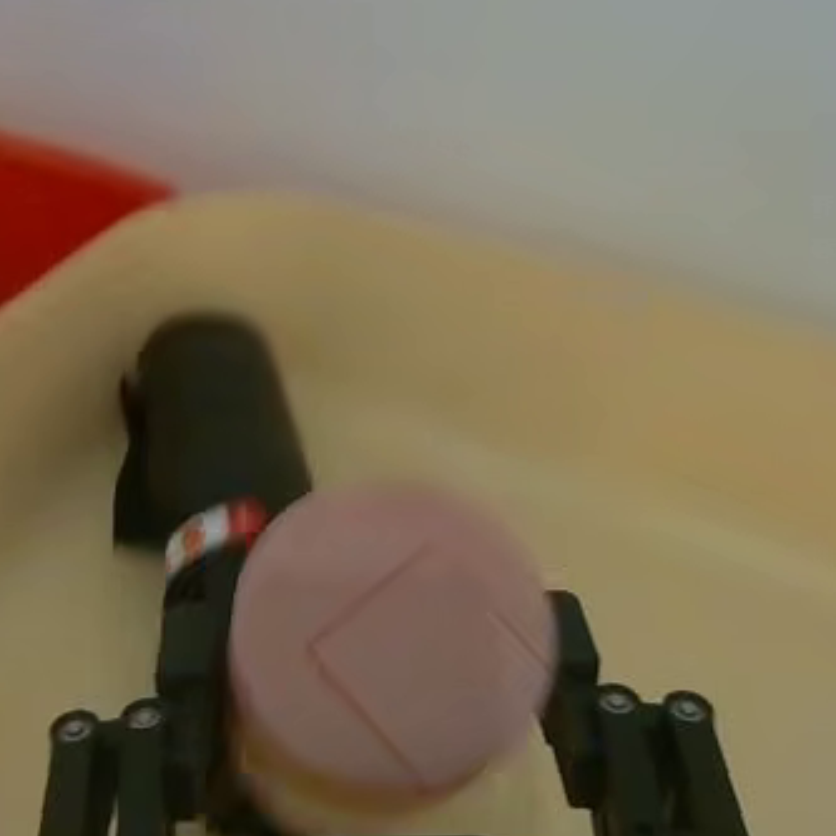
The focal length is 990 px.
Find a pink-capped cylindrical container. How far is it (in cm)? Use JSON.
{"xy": [377, 651], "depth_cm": 15.3}
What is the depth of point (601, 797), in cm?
14.5
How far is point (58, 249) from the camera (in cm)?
36.2
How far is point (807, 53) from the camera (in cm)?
27.2
